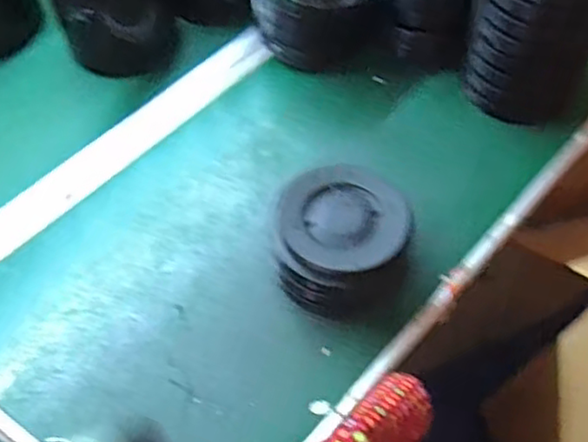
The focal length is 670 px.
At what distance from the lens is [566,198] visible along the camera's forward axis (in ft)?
4.430

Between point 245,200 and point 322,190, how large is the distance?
108 mm

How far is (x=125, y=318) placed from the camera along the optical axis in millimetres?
596

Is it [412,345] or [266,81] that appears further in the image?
[266,81]

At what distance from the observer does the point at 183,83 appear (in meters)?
0.739

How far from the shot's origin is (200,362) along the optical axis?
570mm

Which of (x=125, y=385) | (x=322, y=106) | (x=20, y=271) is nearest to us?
(x=125, y=385)

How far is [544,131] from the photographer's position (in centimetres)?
73.5

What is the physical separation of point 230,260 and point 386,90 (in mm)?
260

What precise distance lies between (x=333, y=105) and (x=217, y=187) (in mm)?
154

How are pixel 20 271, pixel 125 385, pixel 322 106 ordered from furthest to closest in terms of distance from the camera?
pixel 322 106
pixel 20 271
pixel 125 385

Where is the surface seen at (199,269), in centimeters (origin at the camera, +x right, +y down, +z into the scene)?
(-8.7, 4.5, 62.1)

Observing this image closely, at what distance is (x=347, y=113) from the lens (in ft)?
2.320

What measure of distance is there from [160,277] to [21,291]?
0.127m

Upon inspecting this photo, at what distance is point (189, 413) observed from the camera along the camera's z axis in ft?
1.787

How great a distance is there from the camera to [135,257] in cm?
62.4

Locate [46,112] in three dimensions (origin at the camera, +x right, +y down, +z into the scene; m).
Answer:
(-0.276, -0.121, 0.752)

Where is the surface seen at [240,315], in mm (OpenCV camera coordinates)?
(-48, 83, 594)

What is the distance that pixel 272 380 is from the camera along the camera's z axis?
556 mm

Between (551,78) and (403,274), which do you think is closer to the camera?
(403,274)

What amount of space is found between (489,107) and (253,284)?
32.6 cm

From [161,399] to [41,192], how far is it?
25.1 centimetres

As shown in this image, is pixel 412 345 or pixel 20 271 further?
pixel 20 271
